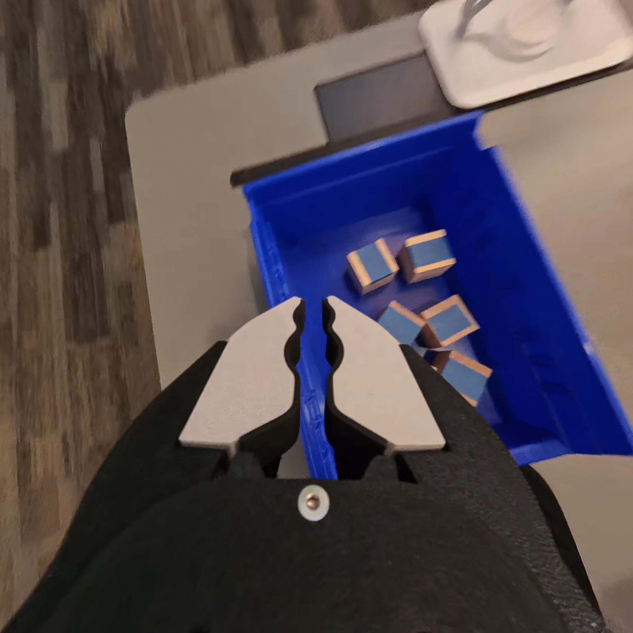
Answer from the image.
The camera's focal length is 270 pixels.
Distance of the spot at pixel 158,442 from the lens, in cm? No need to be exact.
6 cm
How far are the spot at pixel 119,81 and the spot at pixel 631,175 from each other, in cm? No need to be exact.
203 cm
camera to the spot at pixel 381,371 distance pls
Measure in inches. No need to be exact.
3 in
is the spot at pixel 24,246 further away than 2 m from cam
no
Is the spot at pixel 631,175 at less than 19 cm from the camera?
no
